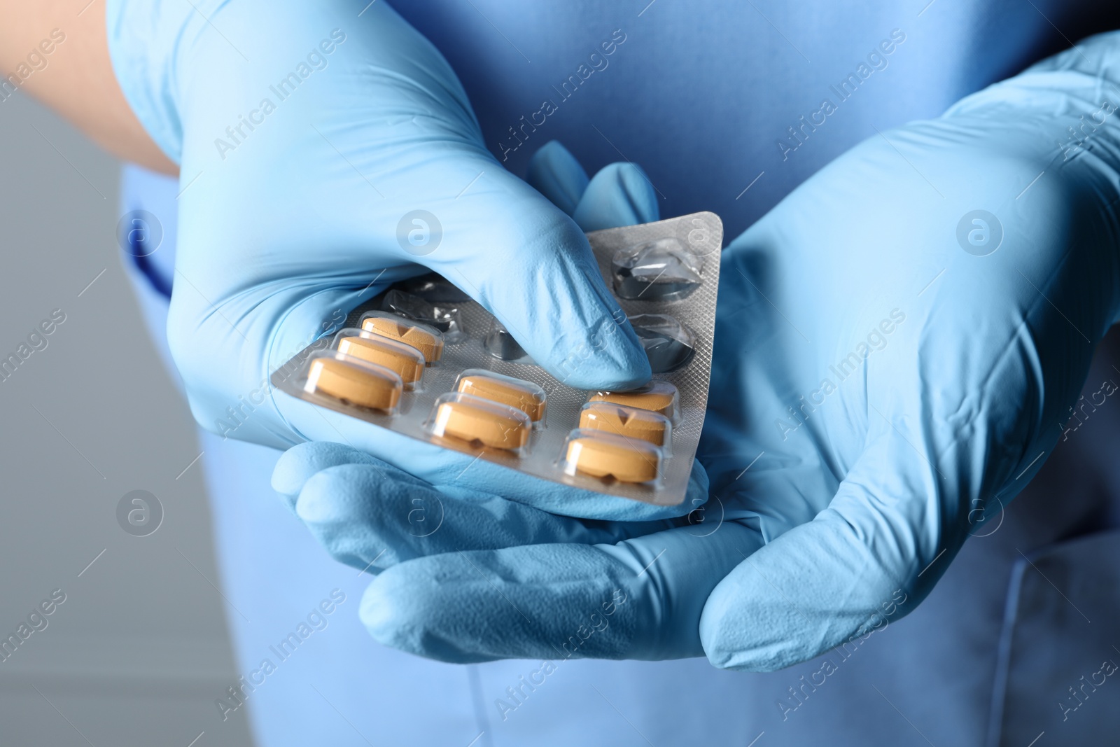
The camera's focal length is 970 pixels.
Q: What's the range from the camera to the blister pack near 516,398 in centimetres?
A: about 16.1 cm
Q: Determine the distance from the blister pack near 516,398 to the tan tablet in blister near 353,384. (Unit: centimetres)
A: about 2.7 cm
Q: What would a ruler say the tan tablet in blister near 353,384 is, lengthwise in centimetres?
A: about 1.6 cm
